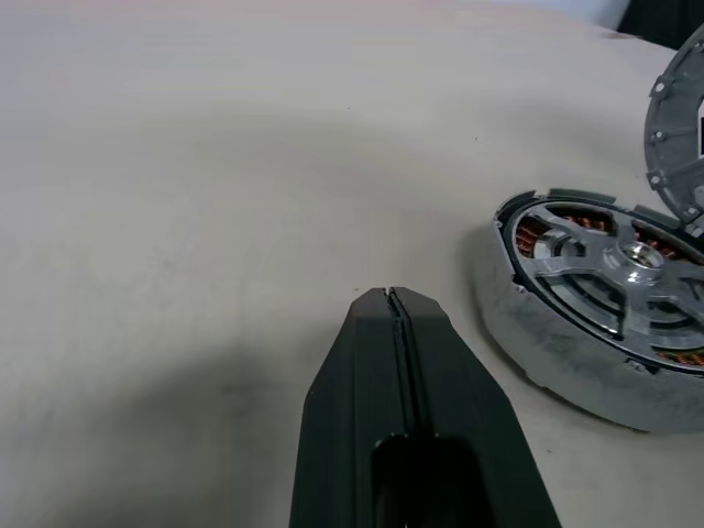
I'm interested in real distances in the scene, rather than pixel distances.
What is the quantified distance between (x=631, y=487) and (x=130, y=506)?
0.121m

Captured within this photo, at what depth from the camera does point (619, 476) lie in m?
0.111

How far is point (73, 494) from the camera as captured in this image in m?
0.093

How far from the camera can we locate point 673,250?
0.499 ft

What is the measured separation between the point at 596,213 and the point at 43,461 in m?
0.189

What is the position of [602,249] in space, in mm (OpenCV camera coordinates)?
(85, -7, 143)

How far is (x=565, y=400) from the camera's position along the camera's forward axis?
0.419ft

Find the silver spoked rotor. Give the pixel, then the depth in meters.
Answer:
[616,271], 0.136 meters

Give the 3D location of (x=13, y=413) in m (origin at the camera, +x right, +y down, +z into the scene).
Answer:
(-0.083, 0.036, 0.104)

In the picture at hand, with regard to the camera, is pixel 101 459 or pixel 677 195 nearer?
pixel 101 459

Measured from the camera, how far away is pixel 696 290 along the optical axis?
0.134 m

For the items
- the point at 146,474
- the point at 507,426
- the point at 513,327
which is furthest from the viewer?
the point at 513,327

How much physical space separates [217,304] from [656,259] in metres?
0.144

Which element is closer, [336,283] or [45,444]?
[45,444]

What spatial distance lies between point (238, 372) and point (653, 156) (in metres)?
0.174

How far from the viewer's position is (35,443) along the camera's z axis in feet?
0.328

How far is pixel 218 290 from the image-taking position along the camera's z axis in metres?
0.145

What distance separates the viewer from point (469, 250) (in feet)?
0.586
